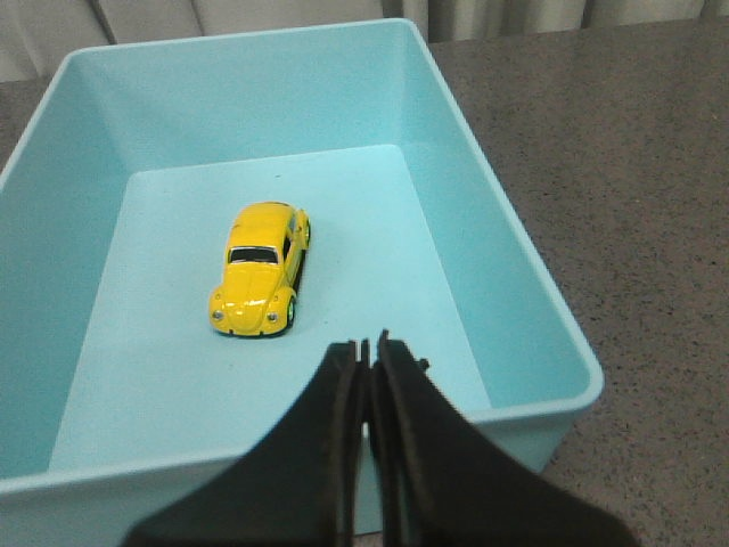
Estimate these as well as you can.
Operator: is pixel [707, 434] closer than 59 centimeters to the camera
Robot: Yes
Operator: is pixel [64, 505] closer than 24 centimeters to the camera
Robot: Yes
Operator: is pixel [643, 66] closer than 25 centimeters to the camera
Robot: No
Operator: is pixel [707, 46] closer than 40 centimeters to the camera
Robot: No
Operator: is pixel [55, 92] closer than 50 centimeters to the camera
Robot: Yes
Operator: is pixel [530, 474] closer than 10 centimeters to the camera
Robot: Yes
